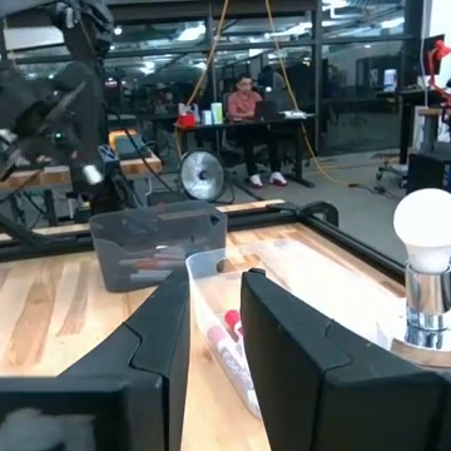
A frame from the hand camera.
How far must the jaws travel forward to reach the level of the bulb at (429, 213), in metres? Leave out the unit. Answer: 0.242
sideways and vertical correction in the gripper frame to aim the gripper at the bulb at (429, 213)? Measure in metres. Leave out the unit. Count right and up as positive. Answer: 0.206, -0.063
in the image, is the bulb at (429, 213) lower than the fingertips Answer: no
